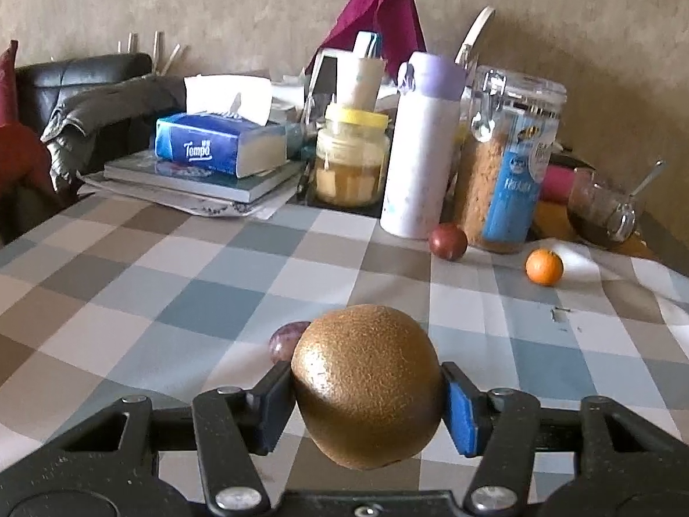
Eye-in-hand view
The checked tablecloth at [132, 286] sits 30.9 cm from the camera.
The kiwi sits 12.1 cm from the camera.
The checked tablecloth and the kiwi at [369, 391] sit about 26.6 cm from each other.
The kiwi has a width of 4.6 cm.
